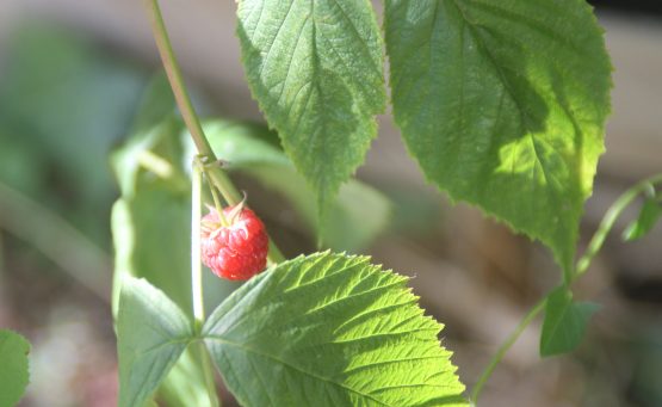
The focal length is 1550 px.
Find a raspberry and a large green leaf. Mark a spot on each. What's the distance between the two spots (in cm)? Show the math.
Raspberry: at (234, 244), depth ~ 36.6 cm
Large green leaf: at (329, 338), depth ~ 34.8 cm
Gap across the image ~ 3.1 cm
Depth gap = 36.6 - 34.8 = 1.8 cm
Total distance = sqrt(gap across the image**2 + depth gap**2) = sqrt(3.1**2 + 1.8**2) = 3.6 cm
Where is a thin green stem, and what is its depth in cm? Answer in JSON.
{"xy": [197, 247], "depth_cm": 36.0}
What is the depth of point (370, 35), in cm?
34.7
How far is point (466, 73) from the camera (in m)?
0.360
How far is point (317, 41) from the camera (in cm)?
34.8
